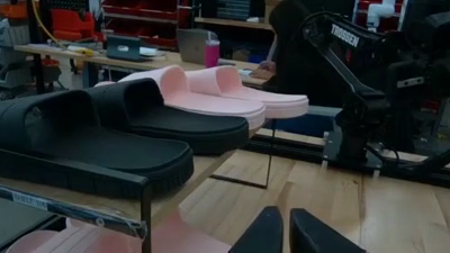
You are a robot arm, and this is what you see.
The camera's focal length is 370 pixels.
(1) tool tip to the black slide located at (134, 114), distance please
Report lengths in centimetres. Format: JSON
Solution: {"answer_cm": 32.5}
